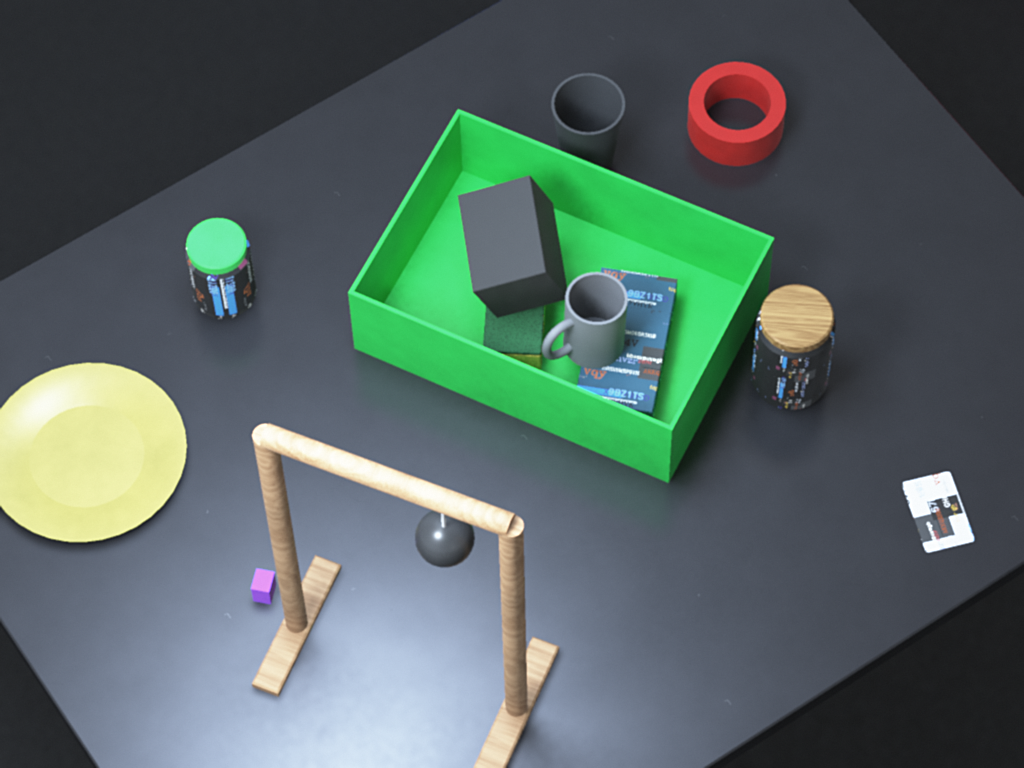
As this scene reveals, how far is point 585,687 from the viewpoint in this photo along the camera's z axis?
3.405m

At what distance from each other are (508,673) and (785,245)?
65.7 centimetres

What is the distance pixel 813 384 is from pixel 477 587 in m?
0.422

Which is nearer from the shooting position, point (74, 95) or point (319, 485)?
point (319, 485)

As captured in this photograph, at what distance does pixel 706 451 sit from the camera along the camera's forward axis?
353.7 cm

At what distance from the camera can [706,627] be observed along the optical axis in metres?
3.436

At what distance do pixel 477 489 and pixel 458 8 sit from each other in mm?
1340

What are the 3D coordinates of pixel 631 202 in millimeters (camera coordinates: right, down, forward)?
(131, -199, 3595)

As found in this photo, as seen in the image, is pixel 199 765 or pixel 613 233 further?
pixel 613 233

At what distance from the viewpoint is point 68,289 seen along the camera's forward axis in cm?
364.6

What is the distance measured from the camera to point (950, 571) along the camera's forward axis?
3.464 meters

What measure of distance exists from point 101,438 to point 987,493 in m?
0.955

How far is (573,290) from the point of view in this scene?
11.478 feet

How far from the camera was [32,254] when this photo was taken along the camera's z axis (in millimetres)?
4501

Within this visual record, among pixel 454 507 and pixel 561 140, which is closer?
pixel 454 507

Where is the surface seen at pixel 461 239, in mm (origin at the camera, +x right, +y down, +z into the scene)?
(-56, -161, 3667)

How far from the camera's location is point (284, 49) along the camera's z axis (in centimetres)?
465.9

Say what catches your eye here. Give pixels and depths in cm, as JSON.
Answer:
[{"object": "cup", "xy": [588, 117], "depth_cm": 369.5}, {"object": "mug", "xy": [591, 322], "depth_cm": 346.3}]
